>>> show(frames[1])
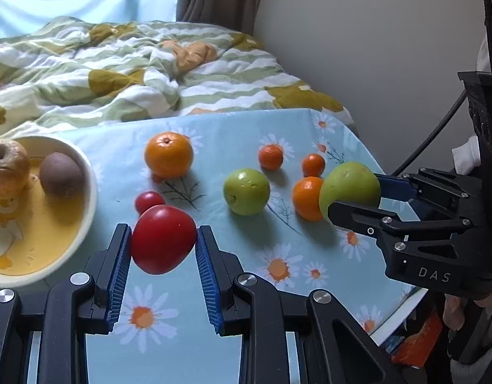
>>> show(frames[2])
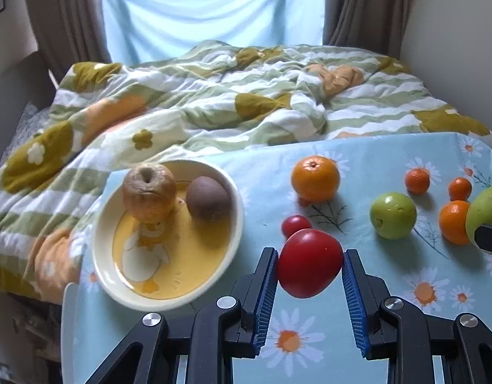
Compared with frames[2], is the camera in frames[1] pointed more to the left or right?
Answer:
right
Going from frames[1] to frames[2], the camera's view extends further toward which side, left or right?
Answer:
left
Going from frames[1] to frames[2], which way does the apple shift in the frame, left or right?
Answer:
right
